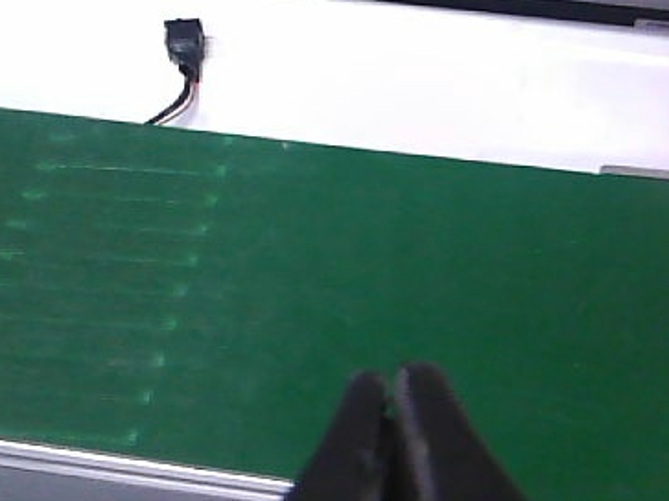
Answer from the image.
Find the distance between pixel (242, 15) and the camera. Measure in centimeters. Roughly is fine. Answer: 54 cm
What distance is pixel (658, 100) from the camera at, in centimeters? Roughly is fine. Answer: 49 cm
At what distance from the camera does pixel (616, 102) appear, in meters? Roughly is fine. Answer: 0.49 m
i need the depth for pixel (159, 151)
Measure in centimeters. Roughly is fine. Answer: 39 cm
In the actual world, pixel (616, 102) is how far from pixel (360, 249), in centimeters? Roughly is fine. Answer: 21 cm
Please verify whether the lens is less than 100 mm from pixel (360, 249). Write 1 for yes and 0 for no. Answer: 0
